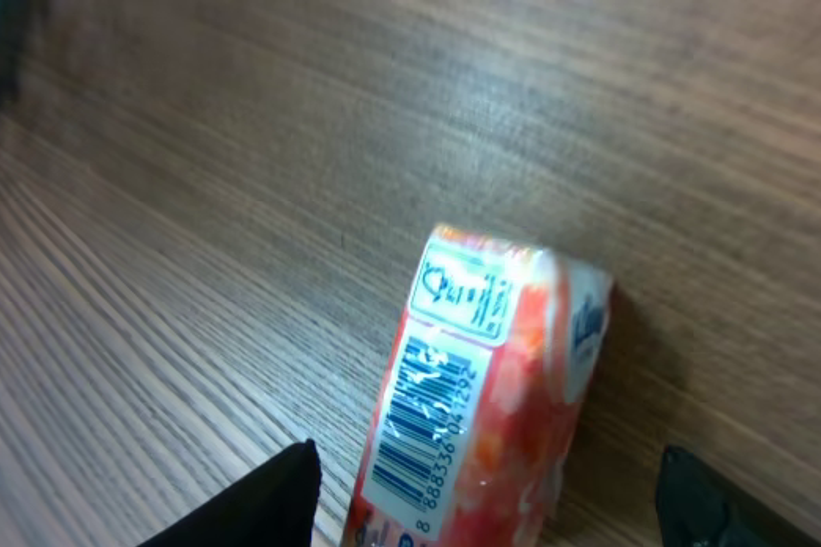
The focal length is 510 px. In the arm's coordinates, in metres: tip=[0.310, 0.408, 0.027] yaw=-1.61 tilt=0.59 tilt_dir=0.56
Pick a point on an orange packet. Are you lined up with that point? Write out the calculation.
Orange packet: pixel (480, 370)
Spot straight below the gripper: (486, 468)
Offset right in the picture: about 0.005 m
Offset up in the picture: about 0.021 m
Picture right, in the arm's axes = (cos(yaw), sin(yaw)) = (cos(-1.61), sin(-1.61)) = (-0.039, -0.999)
Picture up, in the arm's axes = (-sin(yaw), cos(yaw)) = (0.999, -0.039)
Move = offset right * picture right + offset up * picture up = 0.005 * (-0.039, -0.999) + 0.021 * (0.999, -0.039) = (0.021, -0.006) m
New position = tip + move = (0.310, 0.408) + (0.021, -0.006) = (0.331, 0.402) m
Distance to move = sqrt(0.021^2 + (-0.006)^2) = 0.022 m
Lined up (within 0.02 m)? 0.022 >= 0.02, so no
